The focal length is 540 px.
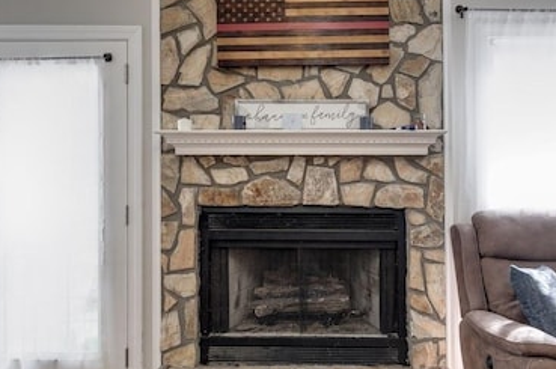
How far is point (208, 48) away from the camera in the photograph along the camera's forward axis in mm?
3043

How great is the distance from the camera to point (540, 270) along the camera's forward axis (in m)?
2.43

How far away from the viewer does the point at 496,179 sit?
2957 mm

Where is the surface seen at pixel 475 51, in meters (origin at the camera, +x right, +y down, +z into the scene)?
(1.11, -0.74, 2.95)

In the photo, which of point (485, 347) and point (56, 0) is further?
point (56, 0)

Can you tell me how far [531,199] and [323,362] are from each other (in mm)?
1466

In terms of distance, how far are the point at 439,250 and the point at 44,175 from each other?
2.23 metres

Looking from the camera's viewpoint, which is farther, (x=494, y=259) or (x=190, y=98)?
(x=190, y=98)

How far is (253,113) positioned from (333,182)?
59 cm

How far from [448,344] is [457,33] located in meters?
1.74

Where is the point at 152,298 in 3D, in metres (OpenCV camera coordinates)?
(-0.70, 0.64, 3.07)

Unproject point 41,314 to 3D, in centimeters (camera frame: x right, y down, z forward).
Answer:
(-129, 71, 302)

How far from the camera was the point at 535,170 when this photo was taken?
116 inches

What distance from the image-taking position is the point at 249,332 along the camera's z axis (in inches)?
121

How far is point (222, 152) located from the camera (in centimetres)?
293

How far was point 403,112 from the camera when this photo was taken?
298cm

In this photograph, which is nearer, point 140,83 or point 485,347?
point 485,347

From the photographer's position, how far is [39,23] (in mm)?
3086

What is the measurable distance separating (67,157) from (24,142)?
24cm

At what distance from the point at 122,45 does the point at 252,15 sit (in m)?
0.75

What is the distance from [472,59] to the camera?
2947 mm
